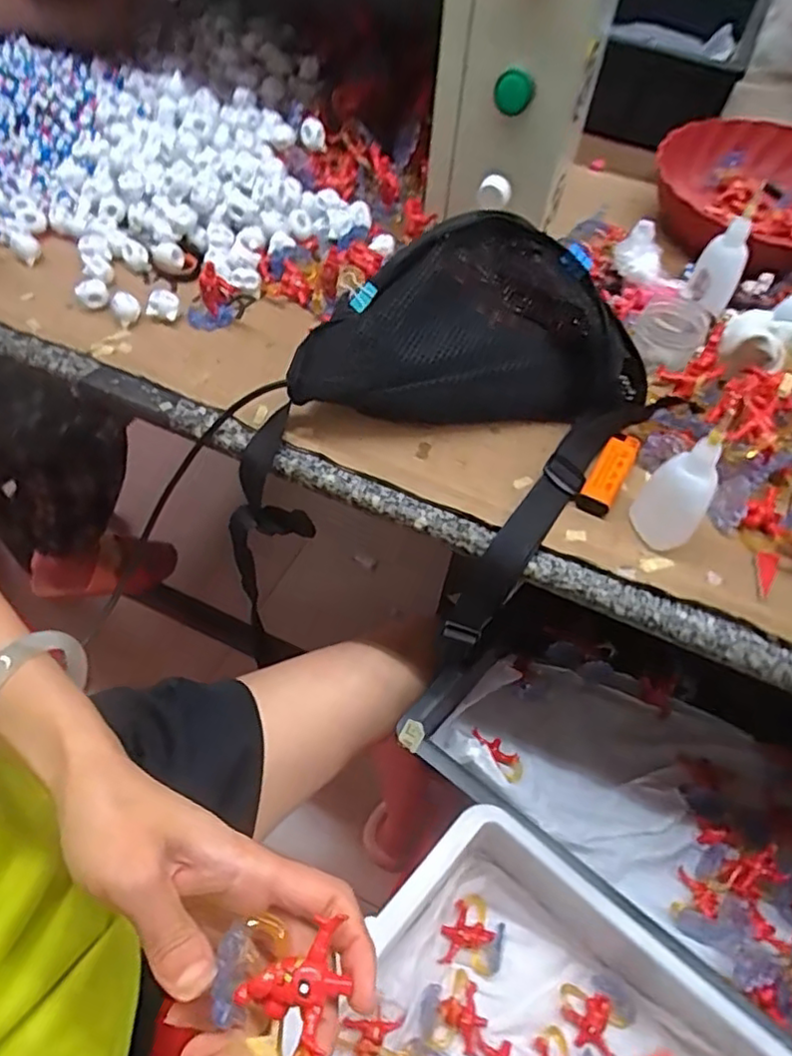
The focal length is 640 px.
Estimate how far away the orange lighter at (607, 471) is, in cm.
46.4
